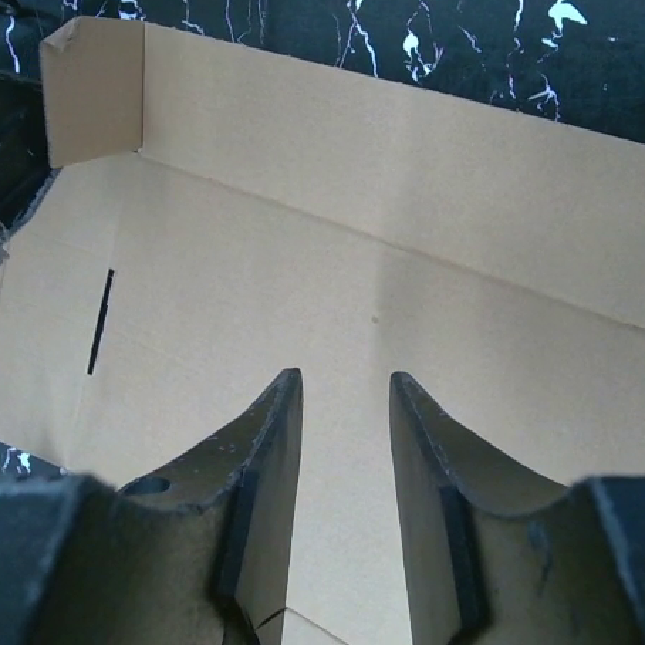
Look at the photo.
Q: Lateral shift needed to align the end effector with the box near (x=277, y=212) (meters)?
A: It comes to 0.03 meters left.
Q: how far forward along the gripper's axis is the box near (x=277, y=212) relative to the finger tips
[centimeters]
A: About 11 centimeters along the axis.
